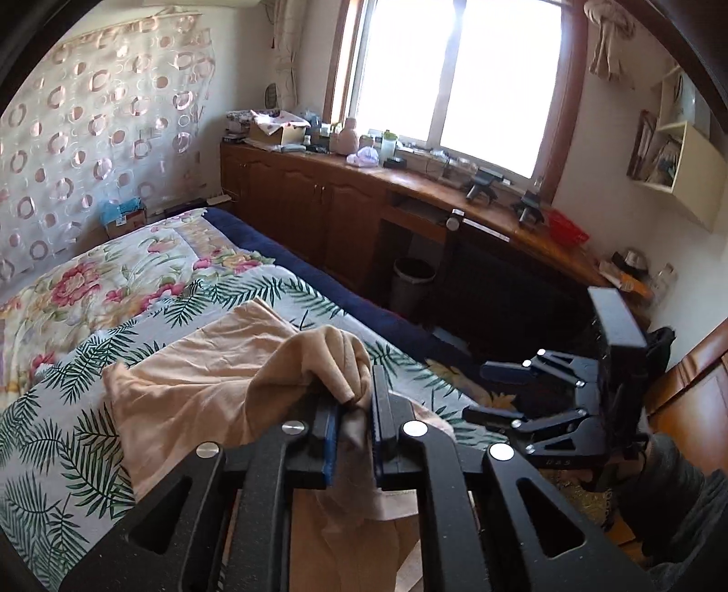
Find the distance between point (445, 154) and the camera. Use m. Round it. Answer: 1.4 metres
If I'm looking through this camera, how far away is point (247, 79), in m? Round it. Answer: 1.5 metres
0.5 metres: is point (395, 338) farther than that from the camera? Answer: yes
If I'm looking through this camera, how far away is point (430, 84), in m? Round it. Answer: 1.2 metres
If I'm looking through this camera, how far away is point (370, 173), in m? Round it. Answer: 1.2 metres
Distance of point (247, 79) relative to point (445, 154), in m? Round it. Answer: 1.6 metres
